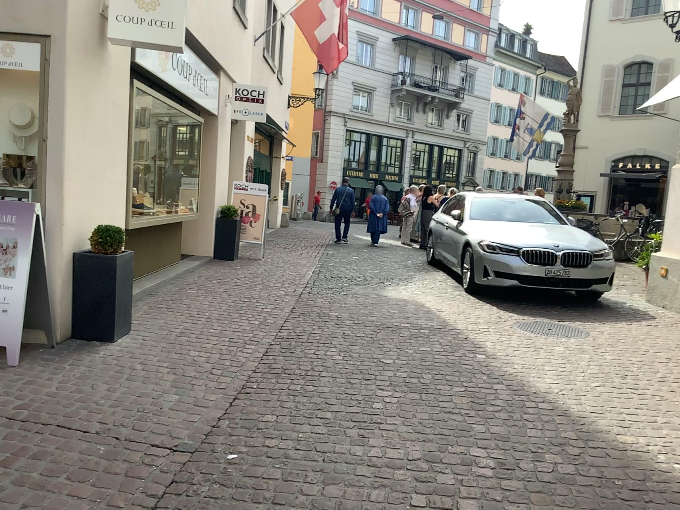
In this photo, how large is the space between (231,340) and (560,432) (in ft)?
8.88

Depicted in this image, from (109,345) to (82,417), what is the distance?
1.30 m

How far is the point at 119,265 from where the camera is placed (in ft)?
14.4

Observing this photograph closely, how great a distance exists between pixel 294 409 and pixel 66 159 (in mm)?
2505

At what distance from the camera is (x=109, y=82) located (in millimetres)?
4617

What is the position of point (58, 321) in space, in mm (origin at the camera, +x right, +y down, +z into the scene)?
(-2097, 502, 4289)

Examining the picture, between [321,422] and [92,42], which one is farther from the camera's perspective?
[92,42]

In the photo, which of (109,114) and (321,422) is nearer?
(321,422)

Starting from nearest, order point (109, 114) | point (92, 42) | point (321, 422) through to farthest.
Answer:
1. point (321, 422)
2. point (92, 42)
3. point (109, 114)

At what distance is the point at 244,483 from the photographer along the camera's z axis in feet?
8.44

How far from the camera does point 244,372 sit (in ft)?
13.4

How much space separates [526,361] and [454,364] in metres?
0.61

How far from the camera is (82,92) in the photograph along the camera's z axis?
14.1 feet

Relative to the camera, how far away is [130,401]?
3.39 m

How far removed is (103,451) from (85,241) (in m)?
2.21

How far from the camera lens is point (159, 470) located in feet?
8.73

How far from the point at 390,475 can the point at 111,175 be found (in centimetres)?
352

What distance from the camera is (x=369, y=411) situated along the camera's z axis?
3434 mm

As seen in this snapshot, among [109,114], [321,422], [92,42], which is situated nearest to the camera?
[321,422]

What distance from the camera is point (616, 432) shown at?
3.21m

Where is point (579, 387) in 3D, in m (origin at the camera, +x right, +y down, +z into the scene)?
(1.70, 0.92, 3.94)

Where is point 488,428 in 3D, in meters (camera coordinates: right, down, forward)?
(0.88, 0.99, 3.24)
